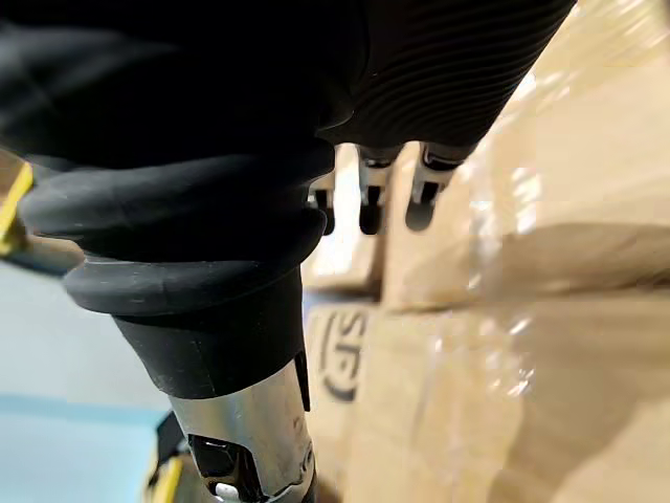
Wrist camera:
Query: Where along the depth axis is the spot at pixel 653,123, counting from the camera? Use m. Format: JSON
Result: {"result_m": 0.167}
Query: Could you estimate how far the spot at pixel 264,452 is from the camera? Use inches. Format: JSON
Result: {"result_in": 3.4}
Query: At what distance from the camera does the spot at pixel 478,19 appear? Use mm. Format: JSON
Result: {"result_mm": 62}
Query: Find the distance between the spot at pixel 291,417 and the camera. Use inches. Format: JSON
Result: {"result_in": 3.6}
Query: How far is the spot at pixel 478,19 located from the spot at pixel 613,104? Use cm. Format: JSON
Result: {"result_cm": 19.0}
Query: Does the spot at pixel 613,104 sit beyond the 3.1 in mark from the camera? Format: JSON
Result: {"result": true}
